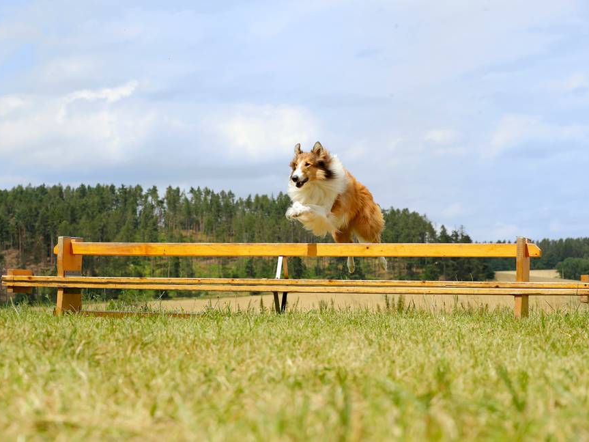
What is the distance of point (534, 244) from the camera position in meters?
8.45

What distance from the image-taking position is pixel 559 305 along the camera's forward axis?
32.2 ft

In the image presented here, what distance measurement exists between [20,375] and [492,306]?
9.26m

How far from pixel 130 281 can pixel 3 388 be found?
4.94m

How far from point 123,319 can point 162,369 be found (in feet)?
9.42

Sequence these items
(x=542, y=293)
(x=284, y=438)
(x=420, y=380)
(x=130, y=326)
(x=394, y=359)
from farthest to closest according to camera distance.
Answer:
(x=542, y=293)
(x=130, y=326)
(x=394, y=359)
(x=420, y=380)
(x=284, y=438)

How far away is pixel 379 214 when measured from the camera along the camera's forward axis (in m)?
10.6

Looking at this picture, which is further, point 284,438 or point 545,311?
point 545,311

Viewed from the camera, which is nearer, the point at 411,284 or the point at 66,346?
the point at 66,346

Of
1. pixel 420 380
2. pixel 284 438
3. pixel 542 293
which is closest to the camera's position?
pixel 284 438

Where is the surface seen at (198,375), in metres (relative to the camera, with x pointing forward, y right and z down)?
(3.62, -0.53, 0.85)

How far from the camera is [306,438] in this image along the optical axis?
233 centimetres

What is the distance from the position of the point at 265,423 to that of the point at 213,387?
3.07ft

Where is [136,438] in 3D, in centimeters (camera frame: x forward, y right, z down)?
(250, -61, 83)

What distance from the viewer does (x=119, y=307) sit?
940 cm

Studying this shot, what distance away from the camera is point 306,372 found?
12.0 ft

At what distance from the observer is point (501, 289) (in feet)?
26.8

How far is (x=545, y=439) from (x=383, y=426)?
1.93 feet

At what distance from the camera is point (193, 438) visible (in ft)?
7.81

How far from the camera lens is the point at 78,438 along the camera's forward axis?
244cm

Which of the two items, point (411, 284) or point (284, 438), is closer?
point (284, 438)

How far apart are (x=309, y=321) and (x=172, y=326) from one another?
157 centimetres

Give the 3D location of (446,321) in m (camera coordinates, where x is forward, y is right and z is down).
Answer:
(7.02, 1.61, 1.07)
